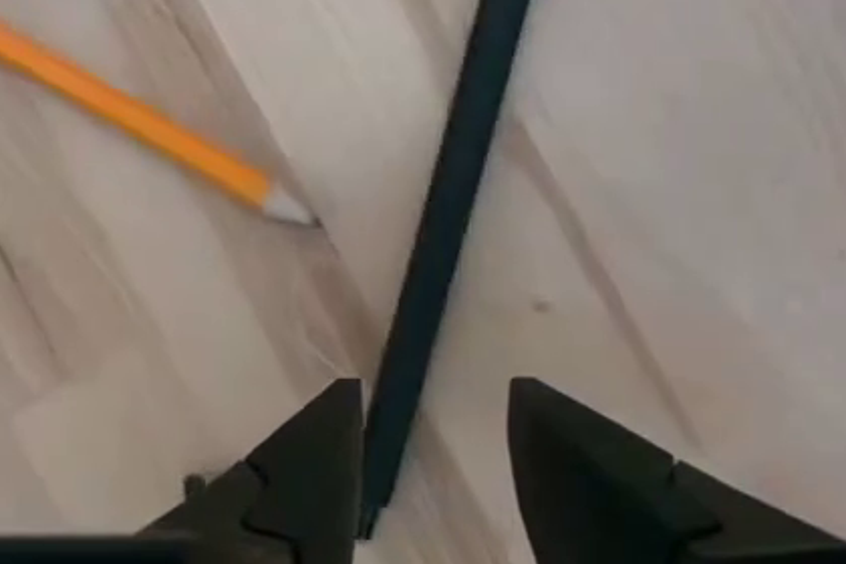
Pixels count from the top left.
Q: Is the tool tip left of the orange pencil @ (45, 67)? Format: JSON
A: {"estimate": false}
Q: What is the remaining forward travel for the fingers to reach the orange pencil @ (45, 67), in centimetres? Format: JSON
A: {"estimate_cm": 6.0}
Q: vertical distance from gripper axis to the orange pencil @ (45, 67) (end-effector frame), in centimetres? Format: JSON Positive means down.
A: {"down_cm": -5.2}
